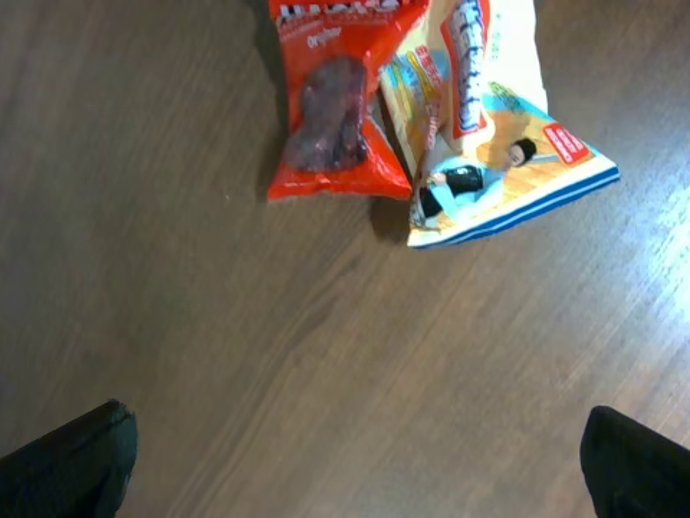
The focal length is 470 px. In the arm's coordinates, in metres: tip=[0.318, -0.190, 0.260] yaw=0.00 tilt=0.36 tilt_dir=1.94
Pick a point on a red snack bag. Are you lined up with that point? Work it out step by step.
Red snack bag: pixel (339, 36)
Where the gripper would land: (404, 271)
Offset right in the picture ≈ -0.041 m
Offset up in the picture ≈ 0.153 m
Picture right, in the arm's axes = (cos(yaw), sin(yaw)) = (cos(0.00), sin(0.00)) = (1.000, 0.000)
Picture up, in the arm's axes = (-sin(yaw), cos(yaw)) = (0.000, 1.000)
Move = offset right × picture right + offset up × picture up = -0.041 × (1.000, 0.000) + 0.153 × (0.000, 1.000) = (-0.041, 0.153) m
Target = tip + move = (0.318, -0.190) + (-0.041, 0.153) = (0.277, -0.037) m
Distance to move = √((-0.041)² + 0.153²) = 0.158 m
Lined up (within 0.02 m)? 0.158 ≥ 0.02, so no
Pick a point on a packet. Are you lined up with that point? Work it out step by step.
Packet: pixel (502, 166)
Where the gripper would land: (404, 271)
Offset right in the picture ≈ 0.061 m
Offset up in the picture ≈ 0.074 m
Picture right, in the arm's axes = (cos(yaw), sin(yaw)) = (cos(0.00), sin(0.00)) = (1.000, 0.000)
Picture up, in the arm's axes = (-sin(yaw), cos(yaw)) = (0.000, 1.000)
Move = offset right × picture right + offset up × picture up = 0.061 × (1.000, 0.000) + 0.074 × (0.000, 1.000) = (0.061, 0.074) m
Target = tip + move = (0.318, -0.190) + (0.061, 0.074) = (0.379, -0.116) m
Distance to move = √(0.061² + 0.074²) = 0.096 m
Lined up (within 0.02 m)? 0.096 ≥ 0.02, so no
